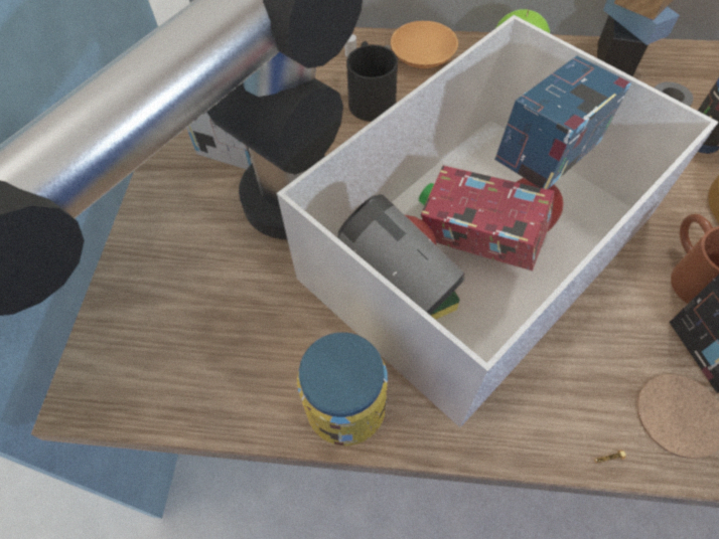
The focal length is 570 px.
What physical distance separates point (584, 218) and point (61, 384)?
0.663 m

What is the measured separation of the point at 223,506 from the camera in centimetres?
119.6

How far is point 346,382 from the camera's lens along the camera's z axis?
0.515 metres

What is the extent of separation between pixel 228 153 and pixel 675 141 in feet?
1.809

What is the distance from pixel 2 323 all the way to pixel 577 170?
74.4 cm

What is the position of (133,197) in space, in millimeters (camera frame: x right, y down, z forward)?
(-310, -99, 770)

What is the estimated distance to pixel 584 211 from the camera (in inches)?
29.06

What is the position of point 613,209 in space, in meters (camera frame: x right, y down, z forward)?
(0.331, -0.078, 0.739)

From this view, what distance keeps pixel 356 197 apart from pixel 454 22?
1.554 ft

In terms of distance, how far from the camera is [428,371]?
0.562 metres

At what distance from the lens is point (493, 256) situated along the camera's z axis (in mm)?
640

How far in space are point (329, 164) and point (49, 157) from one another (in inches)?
10.12

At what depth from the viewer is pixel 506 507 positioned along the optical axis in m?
1.186

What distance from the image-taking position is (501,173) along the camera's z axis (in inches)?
30.45

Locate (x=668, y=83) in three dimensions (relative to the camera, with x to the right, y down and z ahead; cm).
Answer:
(45.3, -27.3, 83.2)

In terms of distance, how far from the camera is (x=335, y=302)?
642 millimetres

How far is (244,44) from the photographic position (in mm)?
486

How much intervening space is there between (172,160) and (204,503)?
765 mm
